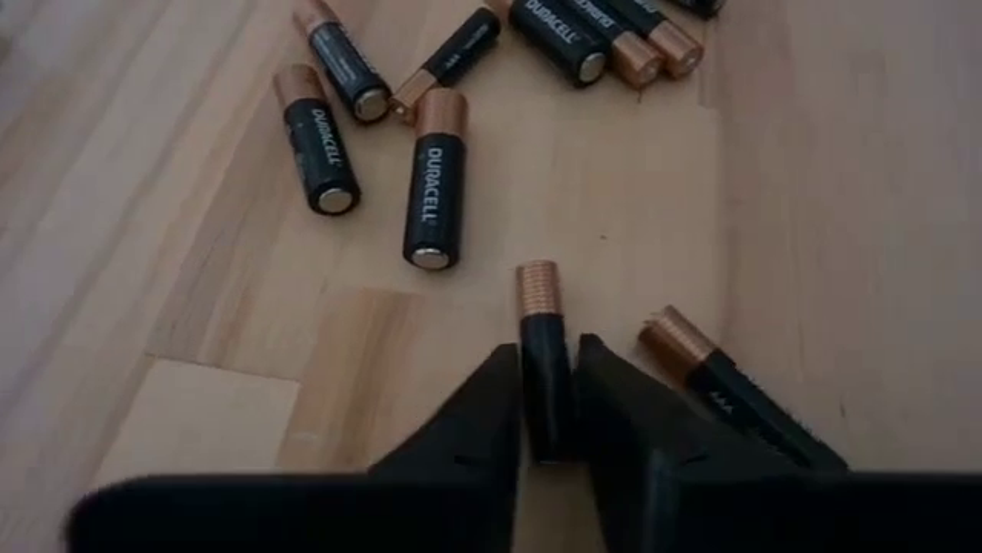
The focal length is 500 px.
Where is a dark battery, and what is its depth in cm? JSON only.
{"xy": [434, 214], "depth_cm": 10.7}
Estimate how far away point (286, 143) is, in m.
0.133
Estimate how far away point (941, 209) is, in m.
0.102
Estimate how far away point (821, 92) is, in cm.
11.6
